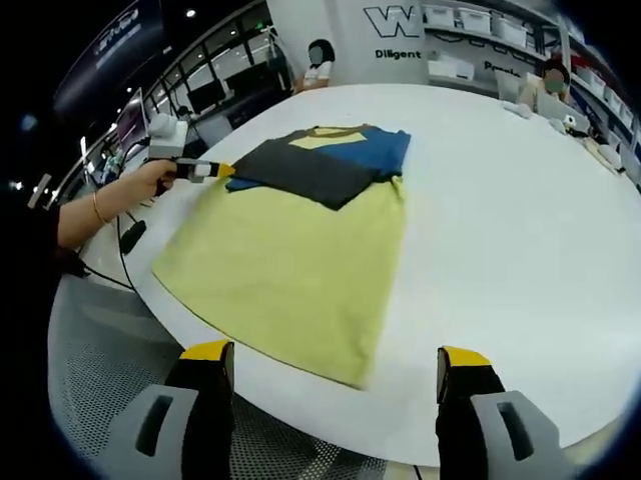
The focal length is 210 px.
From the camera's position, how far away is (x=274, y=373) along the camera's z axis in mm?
147

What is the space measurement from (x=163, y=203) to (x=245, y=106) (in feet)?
6.559

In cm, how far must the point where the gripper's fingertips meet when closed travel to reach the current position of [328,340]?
3.7

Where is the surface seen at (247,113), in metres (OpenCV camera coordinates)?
(-0.905, -1.481, 1.802)

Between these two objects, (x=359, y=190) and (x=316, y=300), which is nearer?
(x=316, y=300)

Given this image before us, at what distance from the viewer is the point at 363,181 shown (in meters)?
0.265

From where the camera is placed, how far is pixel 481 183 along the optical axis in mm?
232

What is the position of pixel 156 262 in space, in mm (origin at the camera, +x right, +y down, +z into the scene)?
(-302, 21, 273)

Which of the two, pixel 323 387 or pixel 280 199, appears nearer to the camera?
pixel 323 387

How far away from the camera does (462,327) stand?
0.454ft

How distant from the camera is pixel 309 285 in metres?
0.192

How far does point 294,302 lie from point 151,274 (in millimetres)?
280

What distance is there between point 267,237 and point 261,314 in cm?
9.6

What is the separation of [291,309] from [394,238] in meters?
0.119

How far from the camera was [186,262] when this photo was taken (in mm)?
251

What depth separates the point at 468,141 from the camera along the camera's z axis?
30.8 centimetres

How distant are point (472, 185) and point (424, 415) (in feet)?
0.893

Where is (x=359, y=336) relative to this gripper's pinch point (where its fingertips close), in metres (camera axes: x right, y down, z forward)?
(0.010, 0.012, 0.027)

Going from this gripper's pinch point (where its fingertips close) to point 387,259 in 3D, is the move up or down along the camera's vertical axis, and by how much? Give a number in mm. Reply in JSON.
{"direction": "up", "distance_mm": 47}

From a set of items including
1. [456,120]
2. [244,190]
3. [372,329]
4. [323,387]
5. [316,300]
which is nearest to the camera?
[323,387]

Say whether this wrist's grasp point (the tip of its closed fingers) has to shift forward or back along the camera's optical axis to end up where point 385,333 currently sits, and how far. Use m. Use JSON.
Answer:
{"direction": "forward", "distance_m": 0.024}

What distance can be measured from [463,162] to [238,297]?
1.189 feet

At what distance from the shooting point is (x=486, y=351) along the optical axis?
0.393 feet

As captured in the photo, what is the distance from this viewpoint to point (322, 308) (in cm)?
17.5

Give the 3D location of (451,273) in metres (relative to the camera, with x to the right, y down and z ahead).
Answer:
(0.108, 0.021, 0.169)

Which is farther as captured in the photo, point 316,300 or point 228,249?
point 228,249

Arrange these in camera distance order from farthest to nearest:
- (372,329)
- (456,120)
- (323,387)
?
(456,120), (372,329), (323,387)
